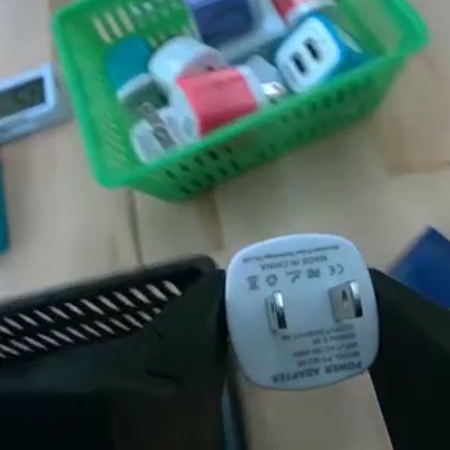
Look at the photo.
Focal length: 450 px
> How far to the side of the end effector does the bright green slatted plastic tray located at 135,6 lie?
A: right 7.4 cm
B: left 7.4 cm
B
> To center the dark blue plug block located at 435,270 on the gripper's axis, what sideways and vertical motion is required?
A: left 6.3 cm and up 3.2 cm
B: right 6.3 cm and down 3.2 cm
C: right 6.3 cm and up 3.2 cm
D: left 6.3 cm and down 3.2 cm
B
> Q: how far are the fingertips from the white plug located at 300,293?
2.2 cm
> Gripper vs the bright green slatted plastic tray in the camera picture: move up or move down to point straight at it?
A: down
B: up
B
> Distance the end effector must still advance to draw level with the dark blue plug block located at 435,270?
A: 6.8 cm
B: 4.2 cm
A
